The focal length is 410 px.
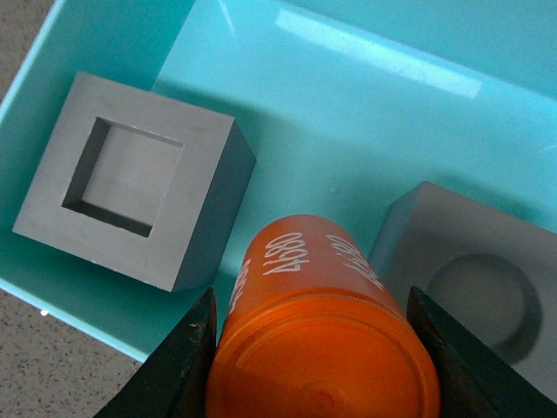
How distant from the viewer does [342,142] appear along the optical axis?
270 millimetres

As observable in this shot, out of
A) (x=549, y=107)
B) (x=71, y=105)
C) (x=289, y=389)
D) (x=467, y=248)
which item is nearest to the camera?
(x=289, y=389)

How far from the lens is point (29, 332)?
0.275 m

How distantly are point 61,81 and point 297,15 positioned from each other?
16.2cm

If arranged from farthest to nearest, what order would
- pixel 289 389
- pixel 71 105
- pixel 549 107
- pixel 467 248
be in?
pixel 549 107 → pixel 71 105 → pixel 467 248 → pixel 289 389

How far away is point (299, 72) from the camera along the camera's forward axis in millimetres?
278

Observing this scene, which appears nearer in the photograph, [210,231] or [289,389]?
[289,389]

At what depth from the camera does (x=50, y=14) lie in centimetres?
19.0

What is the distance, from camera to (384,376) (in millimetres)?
74

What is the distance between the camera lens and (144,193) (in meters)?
0.207

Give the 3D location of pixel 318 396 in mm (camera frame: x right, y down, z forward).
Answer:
(7, 34, 74)

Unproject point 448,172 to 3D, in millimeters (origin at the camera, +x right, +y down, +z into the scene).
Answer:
(109, -23, 263)

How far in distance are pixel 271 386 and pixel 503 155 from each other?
0.807 feet

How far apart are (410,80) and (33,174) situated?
235mm

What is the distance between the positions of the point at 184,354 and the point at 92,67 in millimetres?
203

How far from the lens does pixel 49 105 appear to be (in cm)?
20.5

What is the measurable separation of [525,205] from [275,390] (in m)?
0.242

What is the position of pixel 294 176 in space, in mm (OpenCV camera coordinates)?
(10, -21, 270)

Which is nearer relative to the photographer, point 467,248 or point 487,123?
point 467,248

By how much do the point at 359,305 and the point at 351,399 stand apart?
0.017 meters

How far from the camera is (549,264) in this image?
17.7cm

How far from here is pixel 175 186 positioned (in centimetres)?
19.4
